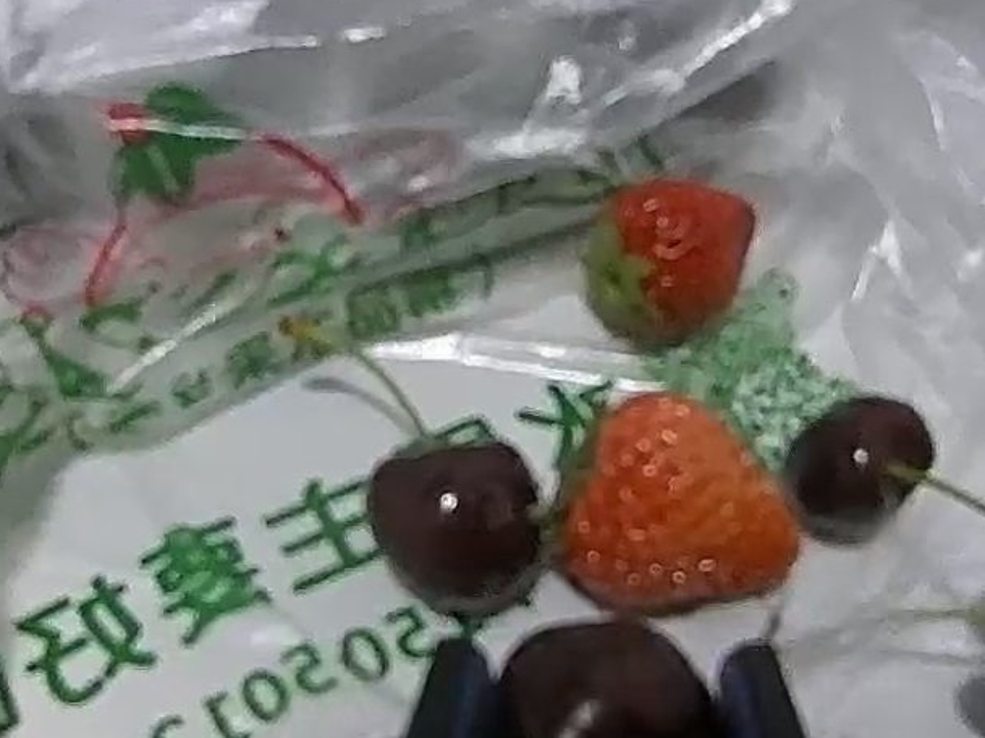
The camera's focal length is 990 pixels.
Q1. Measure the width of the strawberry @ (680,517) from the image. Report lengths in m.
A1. 0.034 metres

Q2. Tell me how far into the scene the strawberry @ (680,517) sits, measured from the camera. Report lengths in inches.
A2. 5.7 inches

